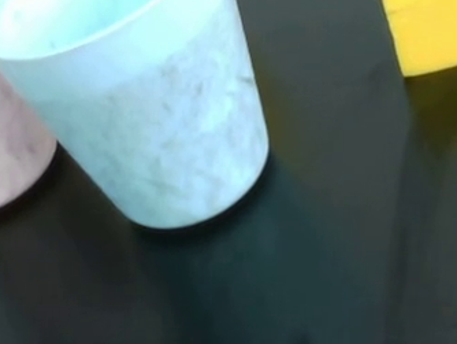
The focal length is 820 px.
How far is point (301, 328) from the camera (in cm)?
21.1
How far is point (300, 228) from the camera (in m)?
0.23
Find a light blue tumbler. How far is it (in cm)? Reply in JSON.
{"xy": [136, 66], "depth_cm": 20.4}
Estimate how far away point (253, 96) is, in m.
0.24
